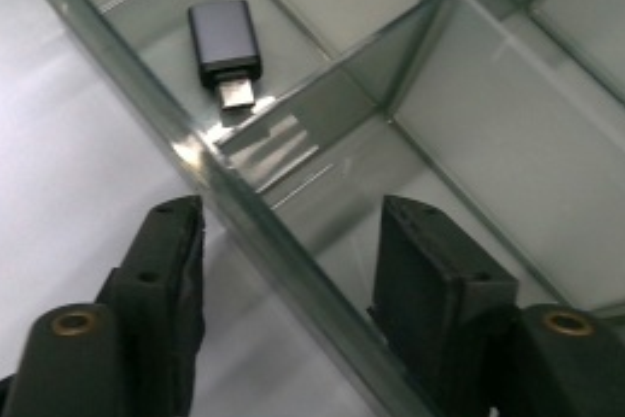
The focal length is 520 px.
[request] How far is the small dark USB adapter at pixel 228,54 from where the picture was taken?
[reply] 0.116 metres
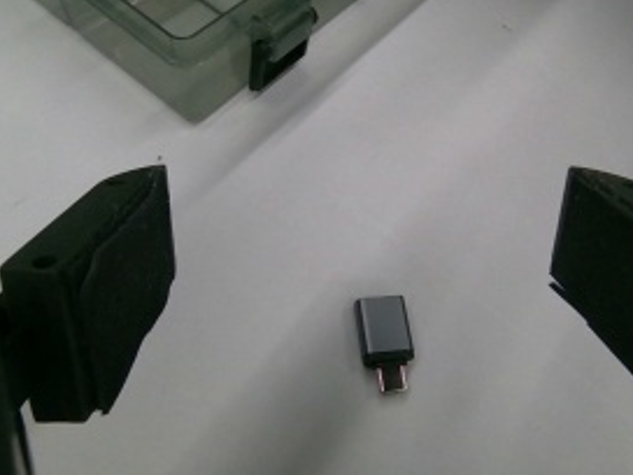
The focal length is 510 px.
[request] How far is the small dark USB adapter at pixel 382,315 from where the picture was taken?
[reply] 0.145 metres
